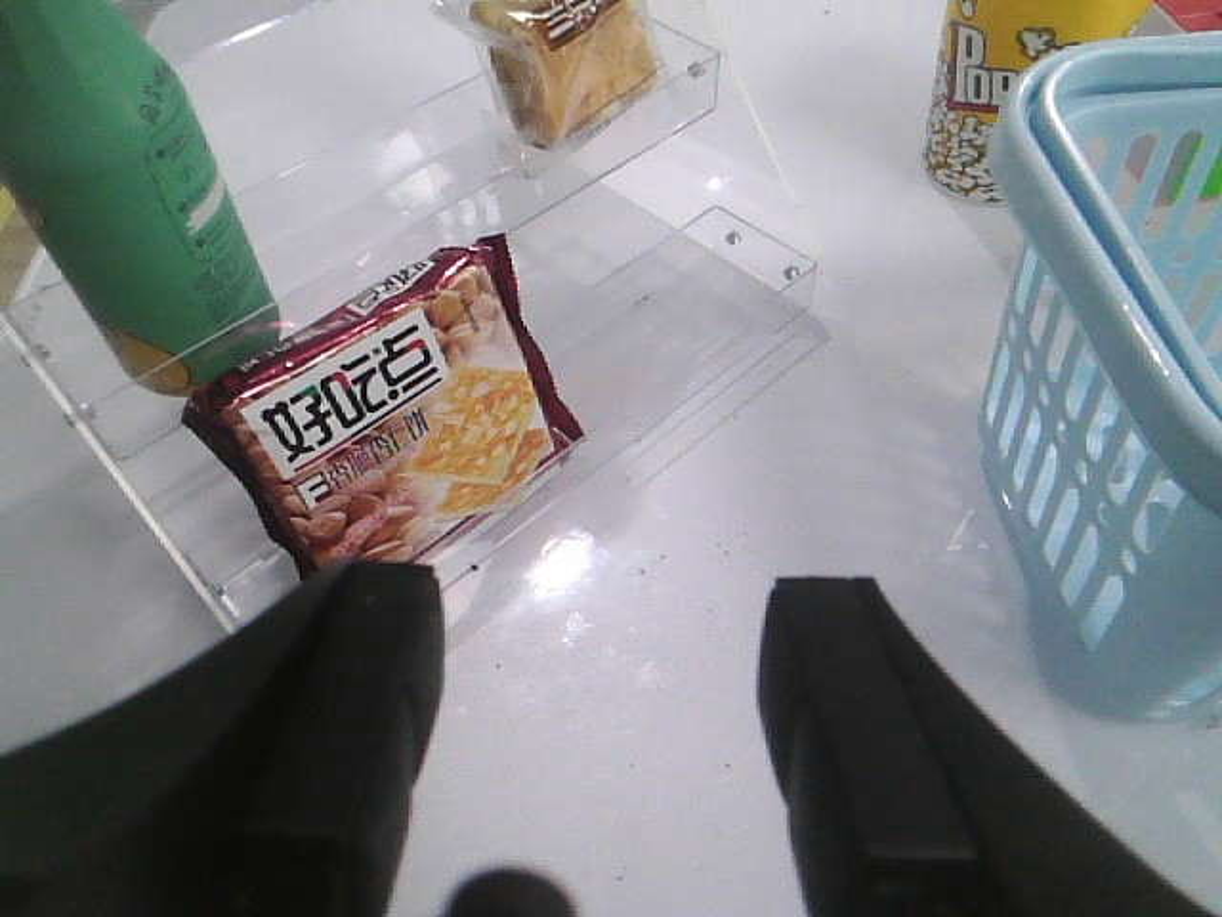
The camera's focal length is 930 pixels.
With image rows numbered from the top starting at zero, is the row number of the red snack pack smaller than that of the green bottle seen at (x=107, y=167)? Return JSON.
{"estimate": "no"}
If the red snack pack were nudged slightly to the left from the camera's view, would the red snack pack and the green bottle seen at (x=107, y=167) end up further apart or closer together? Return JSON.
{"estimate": "closer together"}
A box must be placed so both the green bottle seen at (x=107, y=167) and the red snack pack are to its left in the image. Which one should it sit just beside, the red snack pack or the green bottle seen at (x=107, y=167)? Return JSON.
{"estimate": "the red snack pack"}
